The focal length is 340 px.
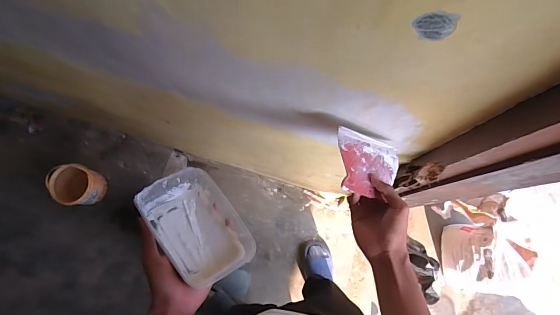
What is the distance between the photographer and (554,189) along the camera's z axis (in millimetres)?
1410

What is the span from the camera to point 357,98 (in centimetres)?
47.5

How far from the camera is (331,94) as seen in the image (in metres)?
0.48

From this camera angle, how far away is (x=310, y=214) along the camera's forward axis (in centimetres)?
140.2

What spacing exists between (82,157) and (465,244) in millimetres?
1532

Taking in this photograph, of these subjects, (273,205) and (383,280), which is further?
(273,205)

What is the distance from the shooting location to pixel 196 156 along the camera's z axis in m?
1.42

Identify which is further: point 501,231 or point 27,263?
point 27,263

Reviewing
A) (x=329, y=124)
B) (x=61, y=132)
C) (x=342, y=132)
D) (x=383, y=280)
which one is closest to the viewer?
(x=383, y=280)

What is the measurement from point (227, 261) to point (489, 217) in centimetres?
103.9

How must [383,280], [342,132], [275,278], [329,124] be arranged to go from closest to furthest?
[383,280] → [342,132] → [329,124] → [275,278]

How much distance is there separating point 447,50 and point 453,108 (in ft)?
0.41

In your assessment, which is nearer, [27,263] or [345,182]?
[345,182]

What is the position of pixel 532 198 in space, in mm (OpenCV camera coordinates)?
(1043, 170, 1411)

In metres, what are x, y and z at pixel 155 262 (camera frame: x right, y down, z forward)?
(-0.169, 0.142, 0.463)

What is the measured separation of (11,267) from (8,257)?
45 mm

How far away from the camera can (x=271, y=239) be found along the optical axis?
1374mm

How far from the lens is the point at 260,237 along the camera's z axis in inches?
54.06

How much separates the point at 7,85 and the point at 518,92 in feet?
4.60

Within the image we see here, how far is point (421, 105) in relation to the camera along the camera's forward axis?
0.44m

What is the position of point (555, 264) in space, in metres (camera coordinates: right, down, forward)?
(1.119, 0.435, 1.386)

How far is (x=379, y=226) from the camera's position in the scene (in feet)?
1.65

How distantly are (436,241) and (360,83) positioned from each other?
1.21 metres
